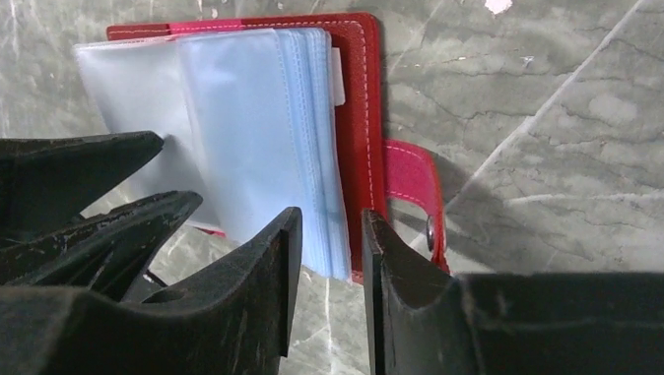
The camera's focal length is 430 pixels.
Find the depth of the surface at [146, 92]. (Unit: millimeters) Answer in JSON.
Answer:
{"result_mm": 196}
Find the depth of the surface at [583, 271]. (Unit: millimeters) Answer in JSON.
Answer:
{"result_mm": 122}
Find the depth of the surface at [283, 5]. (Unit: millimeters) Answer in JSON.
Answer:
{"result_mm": 148}
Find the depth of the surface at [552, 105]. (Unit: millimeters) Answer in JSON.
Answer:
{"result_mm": 110}
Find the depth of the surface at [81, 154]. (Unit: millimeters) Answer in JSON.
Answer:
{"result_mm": 177}
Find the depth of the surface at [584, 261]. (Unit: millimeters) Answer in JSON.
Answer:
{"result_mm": 121}
